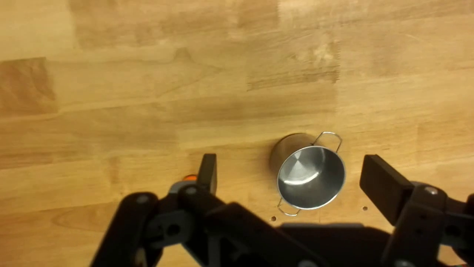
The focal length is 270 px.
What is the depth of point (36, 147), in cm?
39.8
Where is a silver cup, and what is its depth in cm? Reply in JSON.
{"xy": [306, 165], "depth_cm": 42.9}
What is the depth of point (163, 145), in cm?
40.8
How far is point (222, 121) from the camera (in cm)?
40.1
